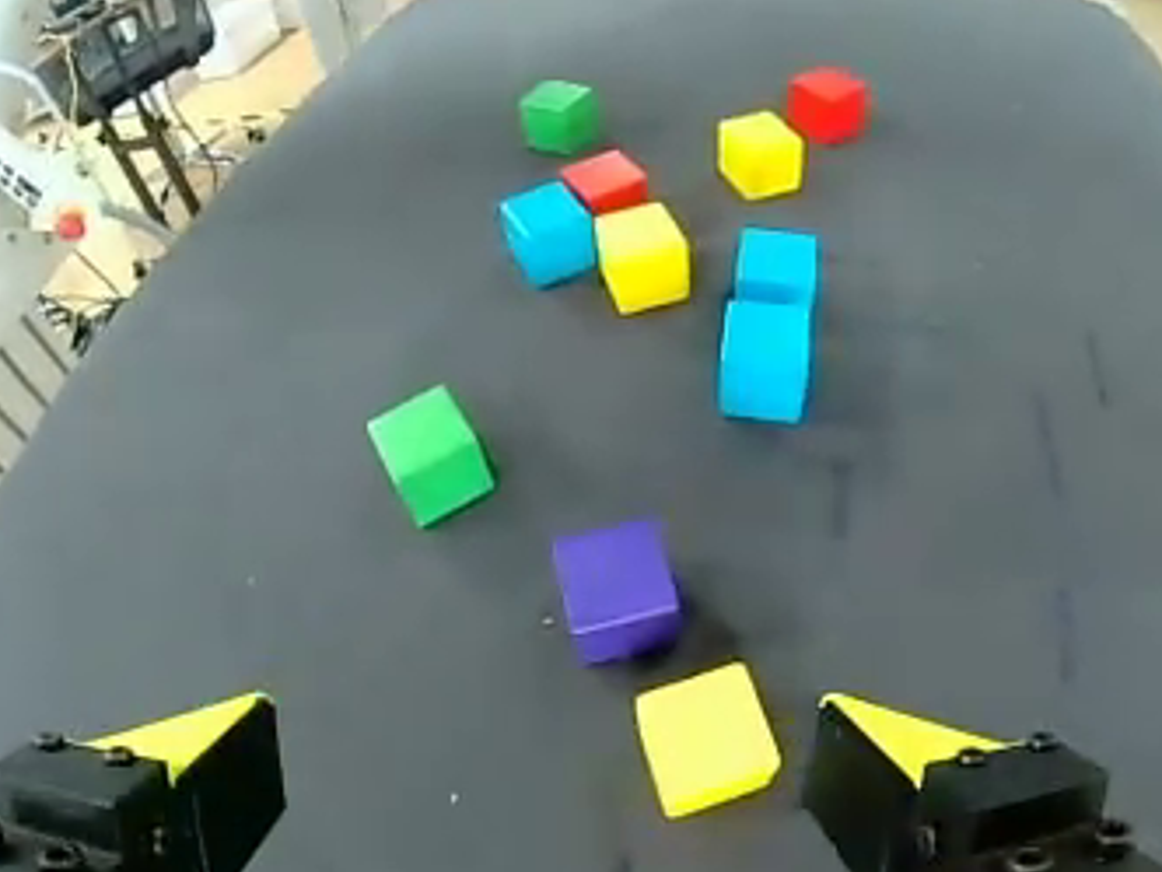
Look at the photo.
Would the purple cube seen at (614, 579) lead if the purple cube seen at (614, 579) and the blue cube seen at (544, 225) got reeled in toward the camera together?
yes
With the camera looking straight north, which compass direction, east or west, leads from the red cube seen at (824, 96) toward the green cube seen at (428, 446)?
west
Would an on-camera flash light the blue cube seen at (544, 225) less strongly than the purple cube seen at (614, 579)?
yes
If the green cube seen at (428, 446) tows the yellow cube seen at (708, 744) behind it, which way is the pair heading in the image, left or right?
left
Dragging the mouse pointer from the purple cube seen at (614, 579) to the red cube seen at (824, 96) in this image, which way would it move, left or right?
right
